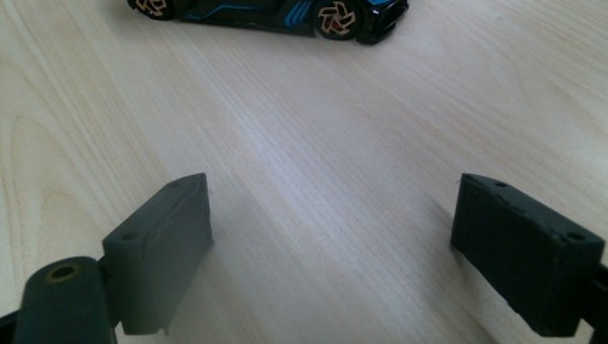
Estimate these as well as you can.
Q: For this image, determine the depth of the surface at column 190, row 36. Tell me briefly.
A: 152 millimetres from the camera.
Q: For this image, determine the depth of the surface at column 251, row 231. Tell me briefly.
A: 104 millimetres from the camera.
Q: For this image, determine the depth of the surface at column 512, row 58. Tell me briefly.
A: 143 millimetres from the camera.
Q: For this image, determine the depth of the surface at column 587, row 164. Tell me briefly.
A: 115 millimetres from the camera.
